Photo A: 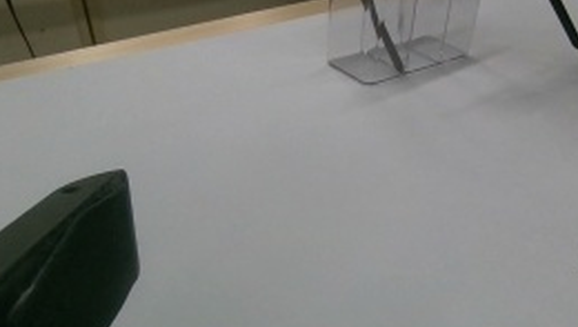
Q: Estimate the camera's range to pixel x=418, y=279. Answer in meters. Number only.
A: 0.22
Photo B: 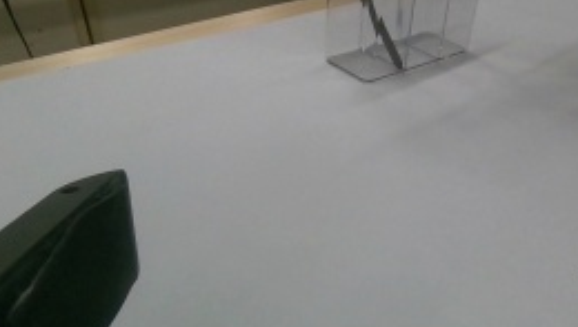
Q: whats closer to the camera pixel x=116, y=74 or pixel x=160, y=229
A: pixel x=160, y=229
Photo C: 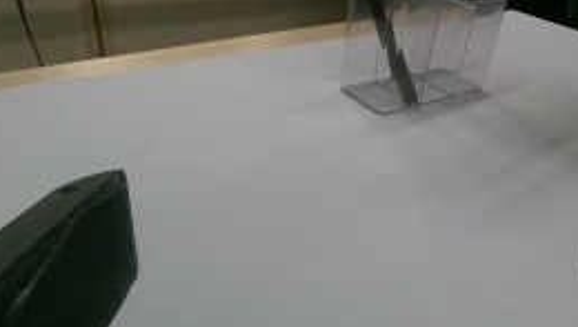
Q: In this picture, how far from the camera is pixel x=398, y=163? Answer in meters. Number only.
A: 0.32
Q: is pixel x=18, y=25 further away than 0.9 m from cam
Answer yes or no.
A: yes
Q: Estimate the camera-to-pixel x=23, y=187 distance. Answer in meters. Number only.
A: 0.28
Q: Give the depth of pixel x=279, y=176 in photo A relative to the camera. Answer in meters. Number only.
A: 0.29
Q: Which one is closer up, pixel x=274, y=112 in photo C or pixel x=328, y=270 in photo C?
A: pixel x=328, y=270 in photo C
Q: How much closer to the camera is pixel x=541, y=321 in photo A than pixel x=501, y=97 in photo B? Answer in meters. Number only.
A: 0.16
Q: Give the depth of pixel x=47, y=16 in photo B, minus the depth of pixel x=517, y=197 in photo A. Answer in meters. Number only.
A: 1.09
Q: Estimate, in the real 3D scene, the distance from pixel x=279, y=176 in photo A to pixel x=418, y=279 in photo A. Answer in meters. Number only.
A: 0.11
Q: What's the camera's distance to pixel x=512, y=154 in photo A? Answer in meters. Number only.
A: 0.31
